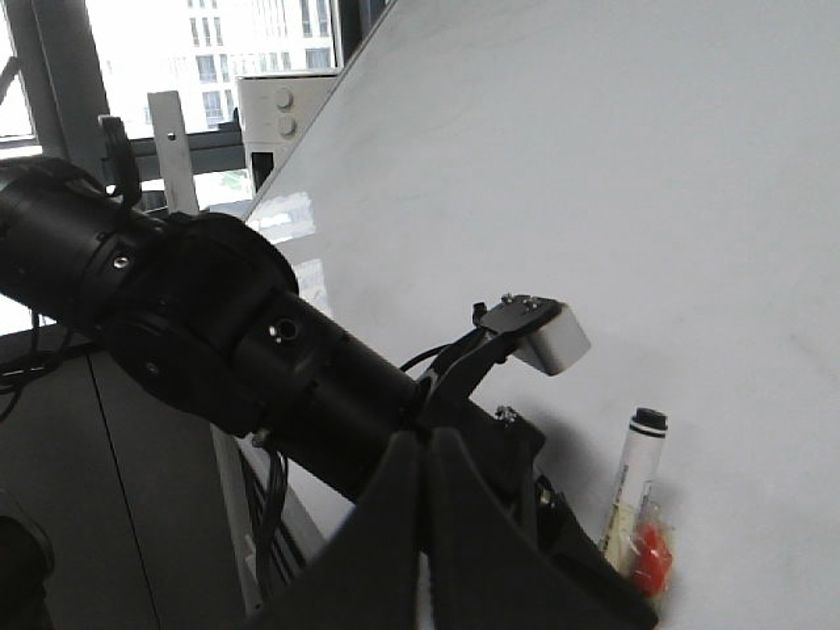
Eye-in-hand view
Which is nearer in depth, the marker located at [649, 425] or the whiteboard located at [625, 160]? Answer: marker
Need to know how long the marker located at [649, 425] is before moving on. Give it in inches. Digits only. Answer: 2.9
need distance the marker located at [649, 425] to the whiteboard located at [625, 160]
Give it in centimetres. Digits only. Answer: 21.6
